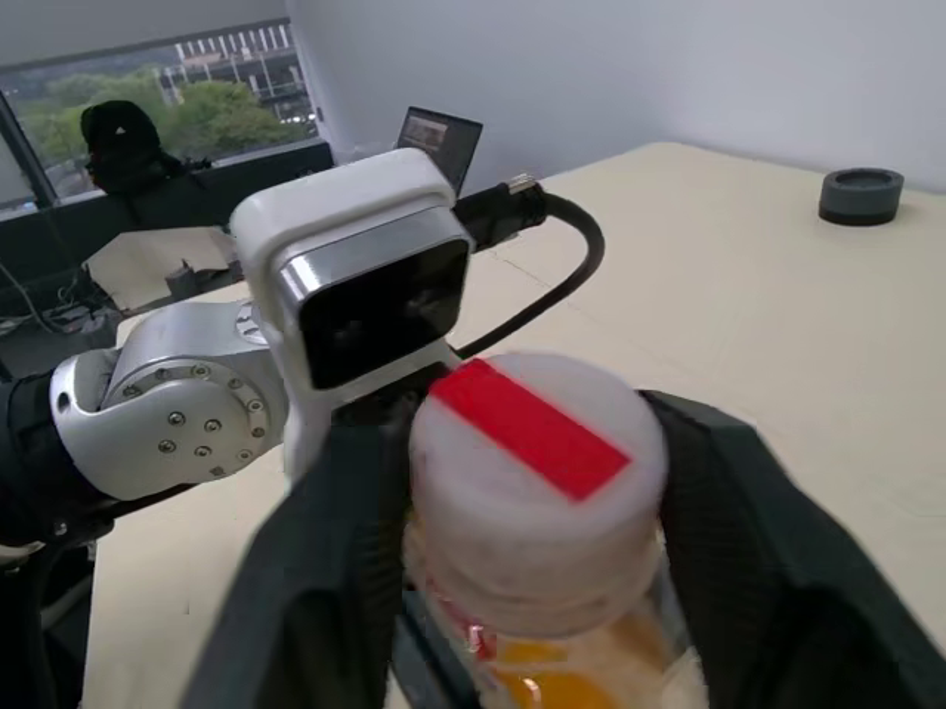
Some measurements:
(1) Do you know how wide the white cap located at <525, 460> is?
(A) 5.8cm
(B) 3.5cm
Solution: (B) 3.5cm
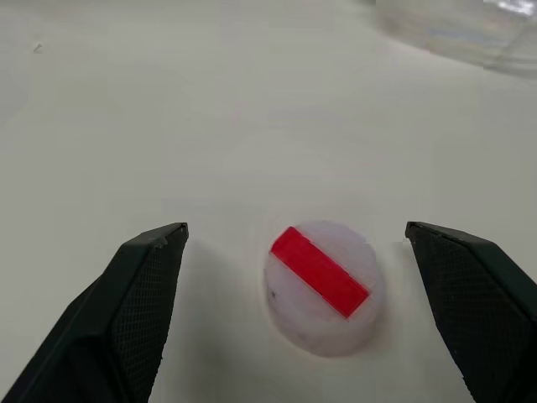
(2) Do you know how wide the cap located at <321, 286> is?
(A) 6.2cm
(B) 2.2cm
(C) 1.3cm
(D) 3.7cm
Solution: (D) 3.7cm
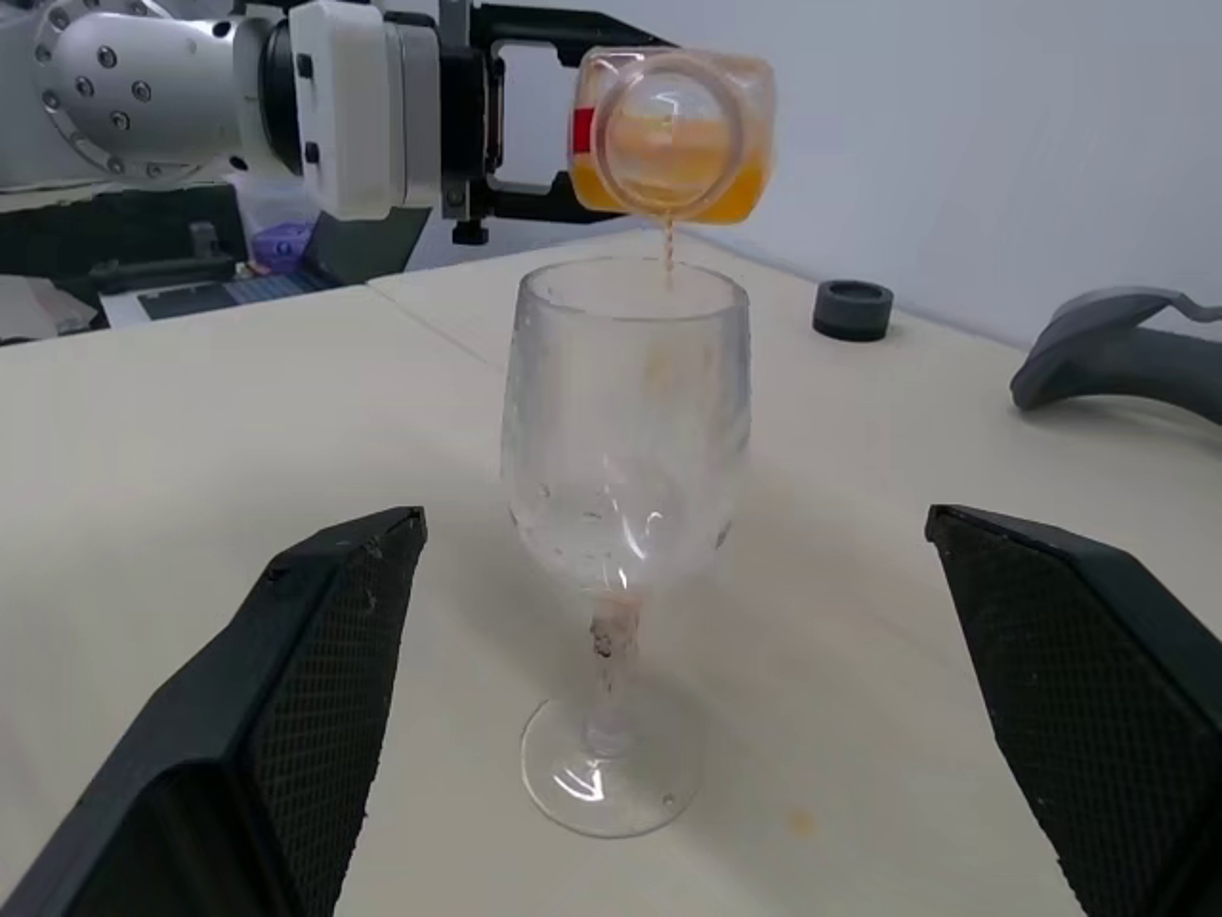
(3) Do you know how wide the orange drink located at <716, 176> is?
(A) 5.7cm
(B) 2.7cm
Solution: (A) 5.7cm
